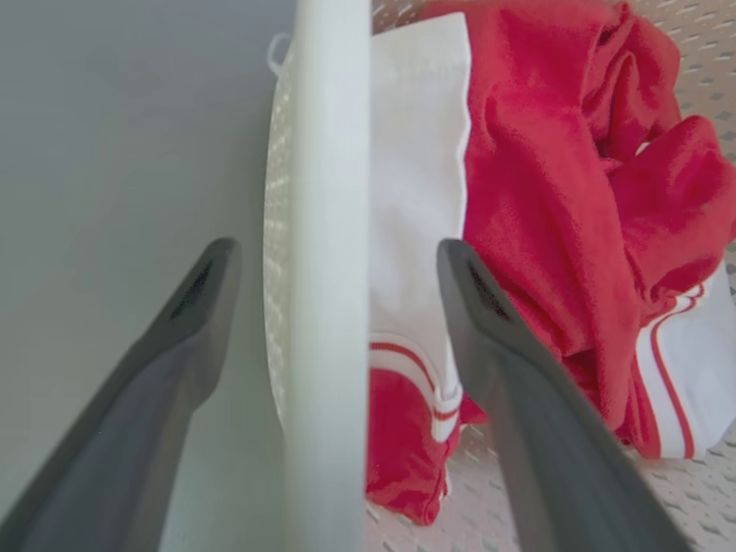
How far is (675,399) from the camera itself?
20.2 cm

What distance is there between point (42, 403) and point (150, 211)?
0.087m

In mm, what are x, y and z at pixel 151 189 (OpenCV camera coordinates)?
(-92, -37, 203)

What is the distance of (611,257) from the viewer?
13.4cm

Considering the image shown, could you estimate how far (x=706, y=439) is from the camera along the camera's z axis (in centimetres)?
20.6

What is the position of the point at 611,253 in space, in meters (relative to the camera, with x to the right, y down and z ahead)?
(0.063, -0.006, 0.134)

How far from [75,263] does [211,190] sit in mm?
63

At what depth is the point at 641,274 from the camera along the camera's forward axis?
0.498 ft

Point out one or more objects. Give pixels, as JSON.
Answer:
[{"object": "white loop handle", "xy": [323, 132]}]

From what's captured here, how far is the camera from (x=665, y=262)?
0.152 metres

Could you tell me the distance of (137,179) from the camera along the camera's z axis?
0.201 meters

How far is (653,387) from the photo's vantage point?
0.648ft

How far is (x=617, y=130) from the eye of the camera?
0.174 m

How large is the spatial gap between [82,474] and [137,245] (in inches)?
6.28
